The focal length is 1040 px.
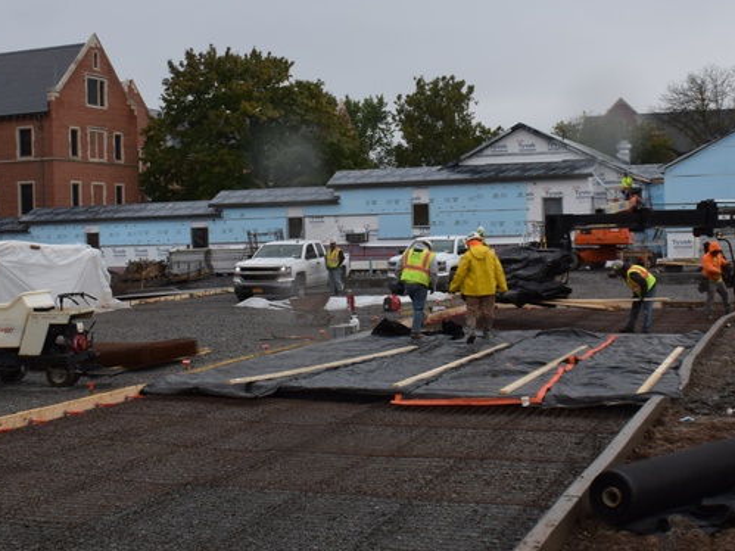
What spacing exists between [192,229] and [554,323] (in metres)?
30.5

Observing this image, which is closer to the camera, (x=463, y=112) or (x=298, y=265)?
(x=298, y=265)

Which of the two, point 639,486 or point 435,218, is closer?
point 639,486

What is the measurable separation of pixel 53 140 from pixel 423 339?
1847 inches

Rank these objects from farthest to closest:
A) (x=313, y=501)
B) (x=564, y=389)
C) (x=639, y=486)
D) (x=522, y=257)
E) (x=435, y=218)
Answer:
(x=435, y=218)
(x=522, y=257)
(x=564, y=389)
(x=313, y=501)
(x=639, y=486)

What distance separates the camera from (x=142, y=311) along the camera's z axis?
1072 inches

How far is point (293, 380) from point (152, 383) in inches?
67.1

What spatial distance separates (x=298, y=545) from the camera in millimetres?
6348

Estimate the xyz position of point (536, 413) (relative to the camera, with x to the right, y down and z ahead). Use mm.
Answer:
(1645, 1336, 10077)

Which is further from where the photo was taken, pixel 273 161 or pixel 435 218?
pixel 273 161

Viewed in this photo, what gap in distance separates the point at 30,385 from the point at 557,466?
879cm

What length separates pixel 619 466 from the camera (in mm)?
7101

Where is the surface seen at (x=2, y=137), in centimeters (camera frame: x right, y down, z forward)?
(-2063, -779, 5911)

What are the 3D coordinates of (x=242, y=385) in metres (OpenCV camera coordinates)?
(-1.40, 1.23, 11.69)

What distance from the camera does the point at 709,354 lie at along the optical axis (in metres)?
13.9

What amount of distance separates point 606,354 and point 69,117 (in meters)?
50.6

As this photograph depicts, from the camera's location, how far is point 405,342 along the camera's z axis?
1553 centimetres

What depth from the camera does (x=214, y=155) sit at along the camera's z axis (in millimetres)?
59655

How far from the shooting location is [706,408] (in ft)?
32.4

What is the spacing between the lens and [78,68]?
59574 mm

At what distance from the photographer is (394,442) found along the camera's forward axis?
9146 millimetres

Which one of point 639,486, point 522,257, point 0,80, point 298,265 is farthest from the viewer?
point 0,80

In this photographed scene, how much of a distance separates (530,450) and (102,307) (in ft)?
68.7
